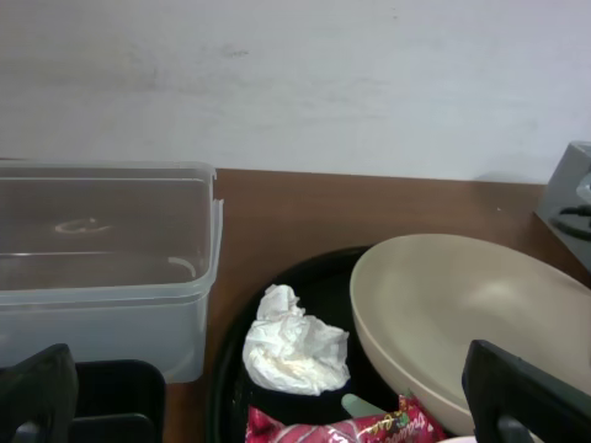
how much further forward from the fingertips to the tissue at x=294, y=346 14.9 centimetres
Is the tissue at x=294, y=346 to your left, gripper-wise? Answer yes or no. No
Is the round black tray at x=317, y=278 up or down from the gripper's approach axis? Down
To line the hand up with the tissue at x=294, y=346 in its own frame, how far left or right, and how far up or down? Right: 1.4 centimetres and down: 13.6 centimetres
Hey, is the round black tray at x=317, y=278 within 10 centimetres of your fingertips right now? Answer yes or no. No
